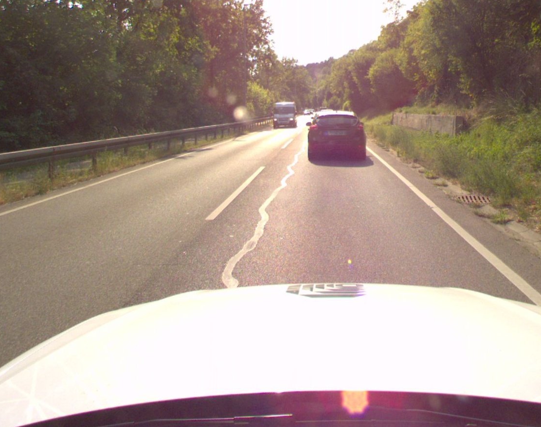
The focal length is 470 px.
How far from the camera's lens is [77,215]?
7.42 meters

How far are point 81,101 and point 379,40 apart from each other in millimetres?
42507

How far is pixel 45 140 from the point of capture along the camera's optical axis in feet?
55.4

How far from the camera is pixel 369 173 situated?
425 inches

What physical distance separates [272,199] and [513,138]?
21.5 feet

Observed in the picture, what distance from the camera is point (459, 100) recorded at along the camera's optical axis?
71.5 feet

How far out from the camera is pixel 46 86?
54.8ft

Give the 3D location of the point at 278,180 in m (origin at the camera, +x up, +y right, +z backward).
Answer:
(0.72, 0.21, -10.24)

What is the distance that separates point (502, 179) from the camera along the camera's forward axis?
8.36 metres

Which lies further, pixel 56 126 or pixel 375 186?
pixel 56 126

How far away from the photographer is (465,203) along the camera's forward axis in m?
7.41

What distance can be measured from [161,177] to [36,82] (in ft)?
26.0

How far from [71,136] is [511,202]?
1663 cm

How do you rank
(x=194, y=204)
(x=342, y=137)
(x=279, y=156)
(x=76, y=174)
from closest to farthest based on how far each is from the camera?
(x=194, y=204) < (x=76, y=174) < (x=342, y=137) < (x=279, y=156)

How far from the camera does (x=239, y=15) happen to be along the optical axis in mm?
43525

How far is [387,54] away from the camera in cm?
4433

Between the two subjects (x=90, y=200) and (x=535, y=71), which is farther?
(x=535, y=71)

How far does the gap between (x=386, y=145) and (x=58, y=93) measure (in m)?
12.4

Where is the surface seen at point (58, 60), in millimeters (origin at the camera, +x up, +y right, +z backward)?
(5595, -7779, -17588)

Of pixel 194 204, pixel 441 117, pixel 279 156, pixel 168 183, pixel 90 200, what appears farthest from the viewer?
pixel 441 117

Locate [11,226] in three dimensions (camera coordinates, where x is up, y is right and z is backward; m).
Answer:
(-0.11, -3.45, -6.98)

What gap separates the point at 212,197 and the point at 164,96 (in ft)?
79.1

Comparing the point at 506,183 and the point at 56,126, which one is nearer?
the point at 506,183
